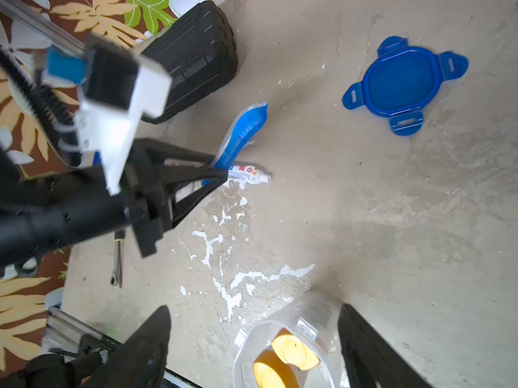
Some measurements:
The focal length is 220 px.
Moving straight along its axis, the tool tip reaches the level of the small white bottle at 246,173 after 272 millimetres.
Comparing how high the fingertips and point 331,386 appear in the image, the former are higher.
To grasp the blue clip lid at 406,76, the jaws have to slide right.
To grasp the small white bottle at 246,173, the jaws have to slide left.
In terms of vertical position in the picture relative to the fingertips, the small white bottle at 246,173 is further up.
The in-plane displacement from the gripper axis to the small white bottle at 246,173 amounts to 13 millimetres left and 45 millimetres down.
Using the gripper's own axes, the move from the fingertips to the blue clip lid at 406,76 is 190 millimetres right, 88 millimetres up and 245 millimetres forward.
